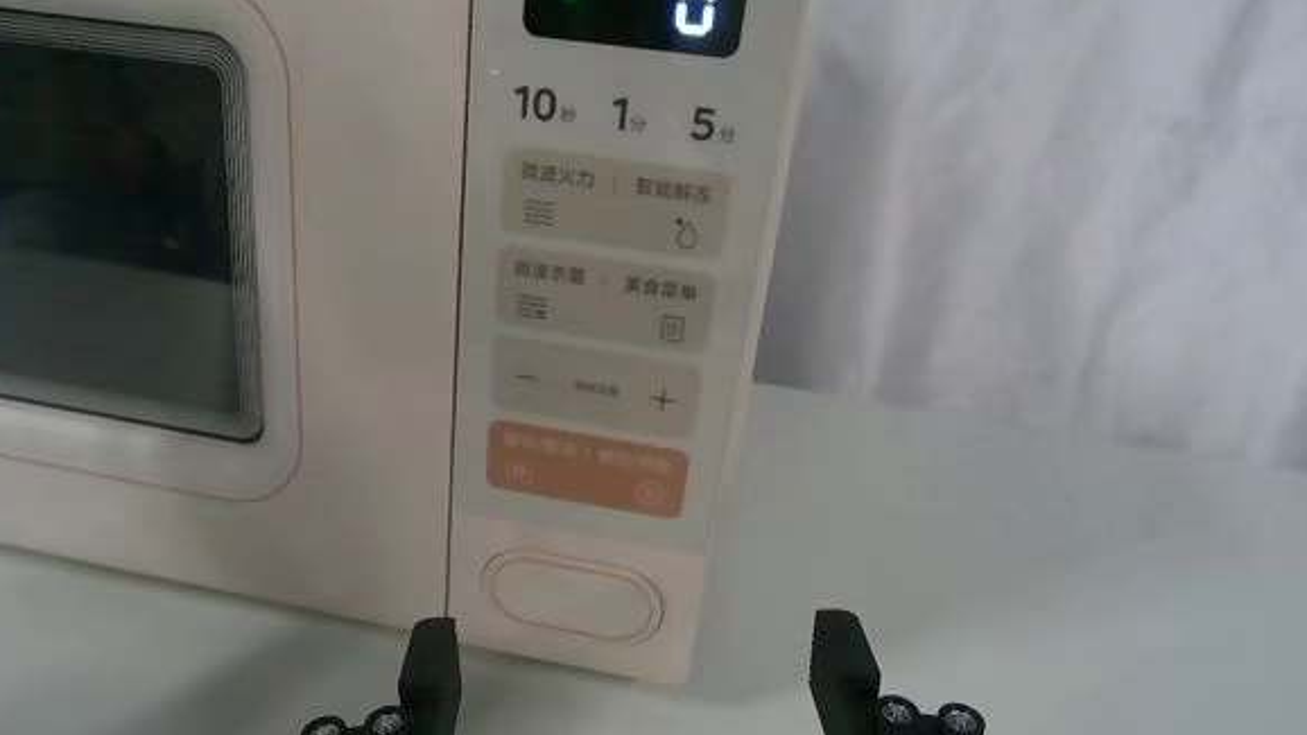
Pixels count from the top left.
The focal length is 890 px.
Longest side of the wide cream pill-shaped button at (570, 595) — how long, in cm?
5.7 cm
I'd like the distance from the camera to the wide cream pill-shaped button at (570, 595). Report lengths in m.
0.281 m
